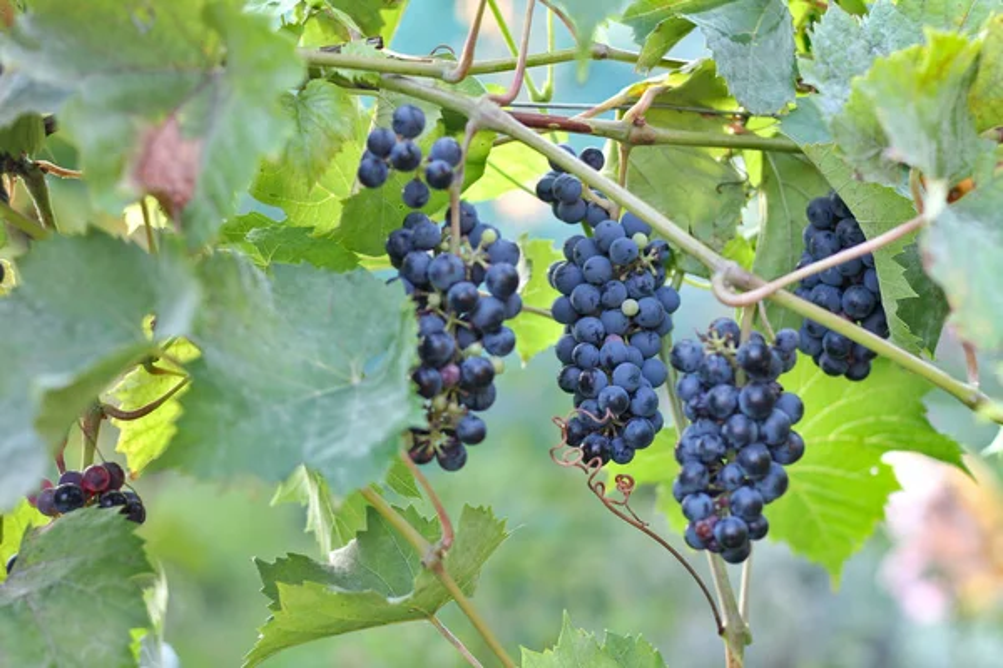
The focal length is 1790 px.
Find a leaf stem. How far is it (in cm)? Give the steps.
Position in the image: (435, 505)
Endpoints: (405, 453), (450, 546)
Size in the image = √((450 - 405)² + (546 - 453)²) = 103 px
Actual size ≈ 4.5 cm
Distance from the camera = focal length × actual size / size in the image = 1790 × 4.5 / 103 = 78.2 cm
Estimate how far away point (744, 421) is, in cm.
76.0
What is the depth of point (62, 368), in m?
0.644
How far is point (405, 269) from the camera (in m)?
0.723
